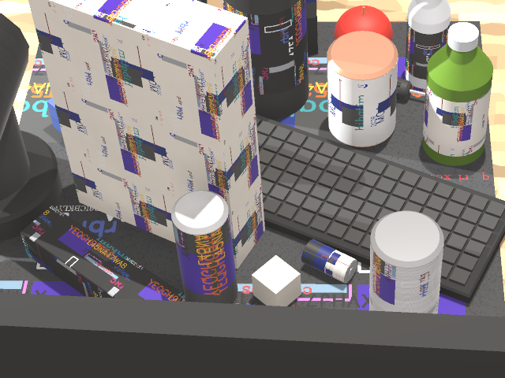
Does the camera see the spot at pixel (236, 35) at a greater distance than the spot at pixel (31, 184)?
no
What is the distance between the camera and the spot at pixel (294, 46)?
1.34 m
Find the distance between the spot at pixel (368, 342) and the camera.
0.61 m
Tell me the distance between the camera and the box at pixel (90, 261).
1.24 m
